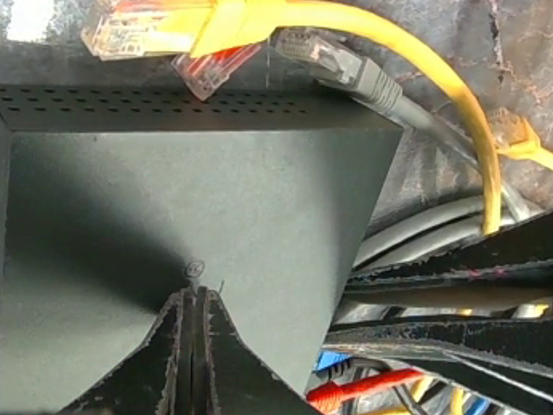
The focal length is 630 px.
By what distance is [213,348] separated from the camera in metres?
0.11

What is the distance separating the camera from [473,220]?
0.25m

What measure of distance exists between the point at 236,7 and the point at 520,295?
12.2 centimetres

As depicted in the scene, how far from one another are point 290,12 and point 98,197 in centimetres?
5.8

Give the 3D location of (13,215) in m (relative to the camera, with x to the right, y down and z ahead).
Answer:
(-0.050, 0.001, 0.114)

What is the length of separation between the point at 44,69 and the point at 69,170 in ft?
0.09

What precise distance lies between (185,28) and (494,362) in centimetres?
11.8

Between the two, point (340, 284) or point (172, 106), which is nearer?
point (172, 106)

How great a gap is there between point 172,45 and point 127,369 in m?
0.06

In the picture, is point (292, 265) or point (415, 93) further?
point (415, 93)

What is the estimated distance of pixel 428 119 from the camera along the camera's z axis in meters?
0.20

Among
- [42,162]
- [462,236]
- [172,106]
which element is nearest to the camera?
[42,162]

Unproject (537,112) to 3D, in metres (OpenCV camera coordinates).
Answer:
(0.101, -0.037, 0.259)

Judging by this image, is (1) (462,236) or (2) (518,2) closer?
(2) (518,2)

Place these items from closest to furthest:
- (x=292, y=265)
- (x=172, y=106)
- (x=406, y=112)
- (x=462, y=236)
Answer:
(x=172, y=106) → (x=292, y=265) → (x=406, y=112) → (x=462, y=236)

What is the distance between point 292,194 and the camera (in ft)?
0.50

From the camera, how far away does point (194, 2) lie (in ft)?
0.39

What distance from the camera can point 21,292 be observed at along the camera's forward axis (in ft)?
0.40

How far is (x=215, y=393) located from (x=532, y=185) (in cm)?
23.8

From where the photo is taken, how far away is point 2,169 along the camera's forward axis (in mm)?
111

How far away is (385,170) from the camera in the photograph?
168 millimetres

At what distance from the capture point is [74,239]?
0.12m

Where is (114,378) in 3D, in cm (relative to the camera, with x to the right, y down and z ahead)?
(-2.4, 2.6, 9.2)
